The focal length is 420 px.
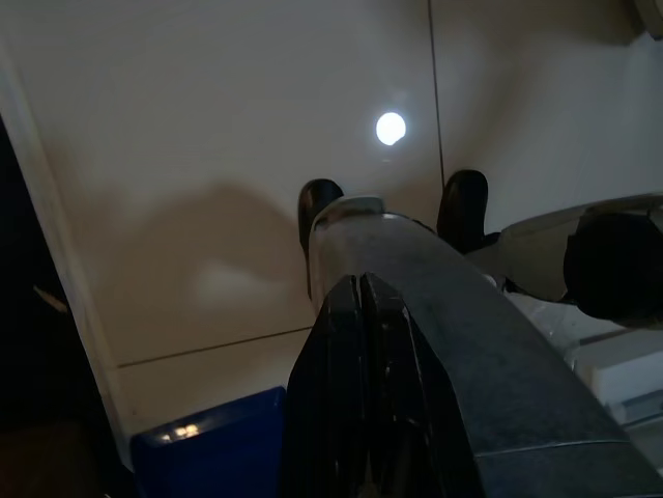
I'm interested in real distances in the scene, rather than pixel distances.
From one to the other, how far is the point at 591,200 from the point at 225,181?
583mm

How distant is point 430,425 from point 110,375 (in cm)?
66.8

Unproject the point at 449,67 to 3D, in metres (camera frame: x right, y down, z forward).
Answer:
(0.163, -0.258, 0.602)

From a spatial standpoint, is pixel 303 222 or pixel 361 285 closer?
pixel 361 285

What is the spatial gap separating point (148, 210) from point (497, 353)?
0.55 metres

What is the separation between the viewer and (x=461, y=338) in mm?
119

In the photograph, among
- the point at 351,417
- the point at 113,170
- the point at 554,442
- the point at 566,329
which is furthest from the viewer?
the point at 566,329

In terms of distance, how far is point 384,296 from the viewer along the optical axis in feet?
0.30

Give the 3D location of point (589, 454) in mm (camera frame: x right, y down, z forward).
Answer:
(55, 45, 91)

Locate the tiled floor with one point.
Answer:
(206, 155)

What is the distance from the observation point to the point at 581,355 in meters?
0.69

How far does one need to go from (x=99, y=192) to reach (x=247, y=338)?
0.29 metres

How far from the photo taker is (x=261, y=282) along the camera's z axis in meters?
0.62

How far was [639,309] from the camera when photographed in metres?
0.31

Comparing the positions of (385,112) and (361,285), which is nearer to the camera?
(361,285)

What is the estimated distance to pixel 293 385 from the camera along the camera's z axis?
7.5cm

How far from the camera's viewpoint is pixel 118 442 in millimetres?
642

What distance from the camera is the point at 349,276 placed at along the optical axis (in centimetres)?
10.8
